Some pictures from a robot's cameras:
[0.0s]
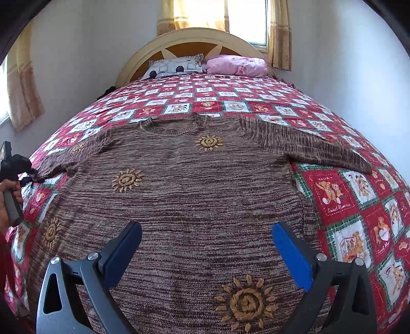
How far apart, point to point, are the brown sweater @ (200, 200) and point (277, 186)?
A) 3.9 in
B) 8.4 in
A

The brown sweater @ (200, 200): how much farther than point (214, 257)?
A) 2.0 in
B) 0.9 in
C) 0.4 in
A

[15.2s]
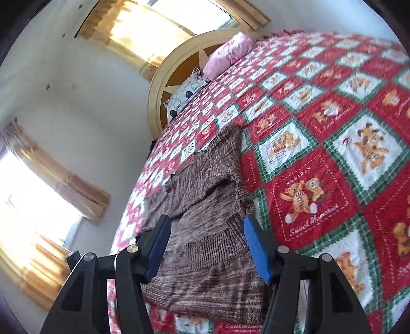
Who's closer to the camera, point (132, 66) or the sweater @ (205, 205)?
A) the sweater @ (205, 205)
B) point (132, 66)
A

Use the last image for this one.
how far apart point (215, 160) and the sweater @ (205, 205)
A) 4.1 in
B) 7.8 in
A

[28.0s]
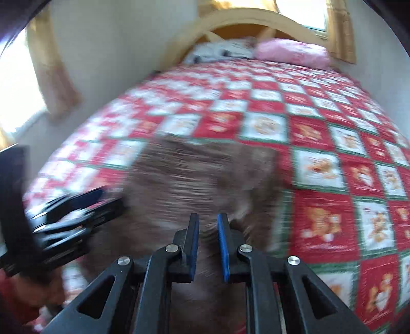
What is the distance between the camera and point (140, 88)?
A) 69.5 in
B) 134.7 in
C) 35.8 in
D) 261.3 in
C

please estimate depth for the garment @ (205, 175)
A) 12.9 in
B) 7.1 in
B

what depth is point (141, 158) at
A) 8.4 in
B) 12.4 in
A

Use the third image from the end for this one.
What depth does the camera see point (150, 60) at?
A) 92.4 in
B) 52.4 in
B

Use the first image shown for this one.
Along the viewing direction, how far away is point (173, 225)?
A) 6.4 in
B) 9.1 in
A

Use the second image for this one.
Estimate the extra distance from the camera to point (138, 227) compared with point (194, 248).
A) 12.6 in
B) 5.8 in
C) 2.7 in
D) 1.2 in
A

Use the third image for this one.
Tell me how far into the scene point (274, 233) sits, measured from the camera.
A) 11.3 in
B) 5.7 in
B

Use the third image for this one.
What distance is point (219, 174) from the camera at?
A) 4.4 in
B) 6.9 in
B

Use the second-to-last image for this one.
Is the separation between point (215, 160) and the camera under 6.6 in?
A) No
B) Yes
A

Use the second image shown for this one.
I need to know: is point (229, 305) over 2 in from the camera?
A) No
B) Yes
B

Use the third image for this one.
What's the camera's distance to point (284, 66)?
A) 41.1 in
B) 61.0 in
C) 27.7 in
C

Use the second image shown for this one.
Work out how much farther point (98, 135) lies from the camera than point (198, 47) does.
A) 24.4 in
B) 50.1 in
A

